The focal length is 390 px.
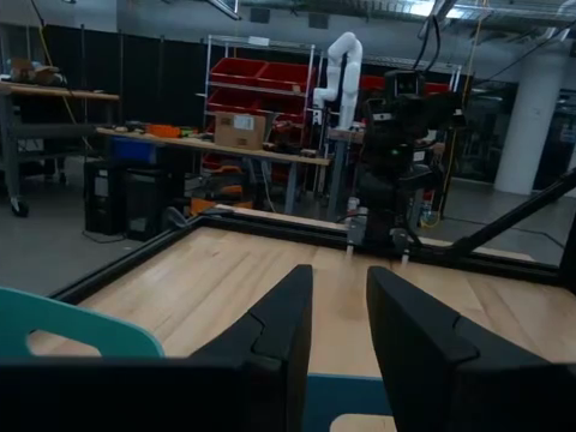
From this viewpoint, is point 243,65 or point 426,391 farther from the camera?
point 243,65

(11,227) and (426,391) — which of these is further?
(11,227)

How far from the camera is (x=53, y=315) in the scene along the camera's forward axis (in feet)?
0.826

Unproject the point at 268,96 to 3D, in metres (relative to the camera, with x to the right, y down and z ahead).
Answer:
(-0.222, -1.382, 4.533)

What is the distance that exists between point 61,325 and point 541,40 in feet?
20.130

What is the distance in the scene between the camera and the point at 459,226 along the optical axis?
4069mm

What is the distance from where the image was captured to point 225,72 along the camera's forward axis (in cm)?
470.6

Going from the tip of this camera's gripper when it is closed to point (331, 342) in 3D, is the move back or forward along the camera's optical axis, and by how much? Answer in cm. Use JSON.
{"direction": "forward", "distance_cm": 34.4}

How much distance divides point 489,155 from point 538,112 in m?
0.806

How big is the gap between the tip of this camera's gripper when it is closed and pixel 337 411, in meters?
0.144

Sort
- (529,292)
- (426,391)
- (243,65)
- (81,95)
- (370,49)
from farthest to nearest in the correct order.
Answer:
(370,49)
(243,65)
(81,95)
(529,292)
(426,391)

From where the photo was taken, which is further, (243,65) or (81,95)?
(243,65)

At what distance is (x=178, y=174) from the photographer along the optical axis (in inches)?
126.90

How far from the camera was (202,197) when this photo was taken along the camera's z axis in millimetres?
2867

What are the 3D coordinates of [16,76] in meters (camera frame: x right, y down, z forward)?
(-2.436, -1.256, 3.620)

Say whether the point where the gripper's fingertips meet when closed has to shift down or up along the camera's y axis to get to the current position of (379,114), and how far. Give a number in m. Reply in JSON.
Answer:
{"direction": "up", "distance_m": 0.173}

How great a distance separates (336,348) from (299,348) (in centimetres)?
39.6

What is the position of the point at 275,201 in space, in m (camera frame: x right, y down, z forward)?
(-0.106, -0.132, 3.465)

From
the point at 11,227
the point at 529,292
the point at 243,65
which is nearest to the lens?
the point at 529,292

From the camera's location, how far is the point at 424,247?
76.5cm

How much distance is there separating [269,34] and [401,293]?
544.6 cm

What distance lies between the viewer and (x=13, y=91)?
3.180m

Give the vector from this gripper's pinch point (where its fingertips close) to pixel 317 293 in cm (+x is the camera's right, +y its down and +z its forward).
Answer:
(2.8, 9.5, 46.6)

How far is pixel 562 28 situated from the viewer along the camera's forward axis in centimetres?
465.6

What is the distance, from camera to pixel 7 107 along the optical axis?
3.185 m

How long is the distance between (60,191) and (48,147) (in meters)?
0.485

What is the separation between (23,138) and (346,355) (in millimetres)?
3741
